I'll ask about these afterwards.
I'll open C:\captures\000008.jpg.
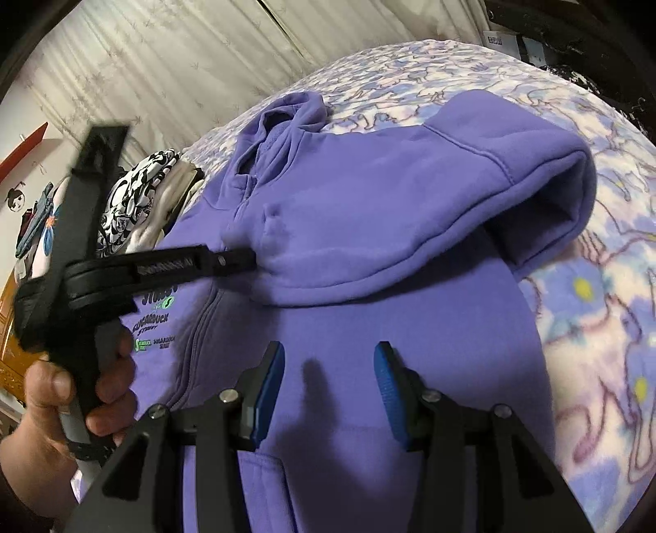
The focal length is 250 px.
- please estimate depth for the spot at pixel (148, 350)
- 0.237 m
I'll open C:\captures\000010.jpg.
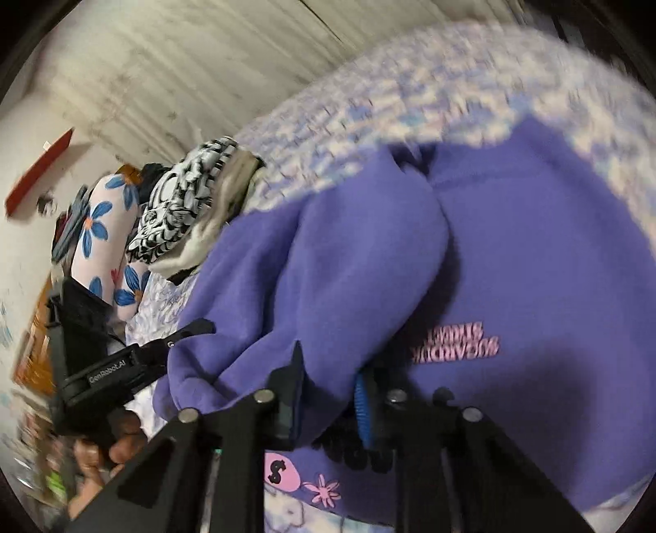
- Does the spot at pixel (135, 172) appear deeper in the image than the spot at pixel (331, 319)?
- yes
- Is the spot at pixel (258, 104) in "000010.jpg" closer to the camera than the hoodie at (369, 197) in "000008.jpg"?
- no
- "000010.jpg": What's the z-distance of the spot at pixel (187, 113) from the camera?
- 1.008 m
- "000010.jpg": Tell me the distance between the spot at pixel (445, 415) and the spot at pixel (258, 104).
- 1.467 m
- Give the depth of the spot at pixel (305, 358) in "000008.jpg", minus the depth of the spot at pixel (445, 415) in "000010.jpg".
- 0.078 m
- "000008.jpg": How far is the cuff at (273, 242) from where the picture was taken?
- 0.179 m
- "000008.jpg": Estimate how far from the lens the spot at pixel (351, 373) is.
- 0.129 m
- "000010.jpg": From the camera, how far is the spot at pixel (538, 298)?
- 0.103 m
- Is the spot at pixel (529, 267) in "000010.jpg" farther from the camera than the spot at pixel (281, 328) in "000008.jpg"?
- no
